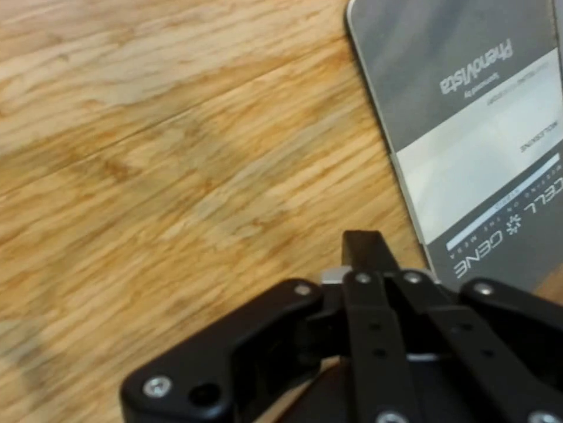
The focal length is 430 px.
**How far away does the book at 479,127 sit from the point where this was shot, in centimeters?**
23.5

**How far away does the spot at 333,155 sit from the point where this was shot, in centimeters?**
19.2

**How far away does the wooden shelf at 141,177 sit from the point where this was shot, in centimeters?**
15.3

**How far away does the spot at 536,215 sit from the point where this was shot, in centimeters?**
27.6

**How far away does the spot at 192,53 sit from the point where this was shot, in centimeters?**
15.4

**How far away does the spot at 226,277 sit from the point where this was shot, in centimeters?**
17.6

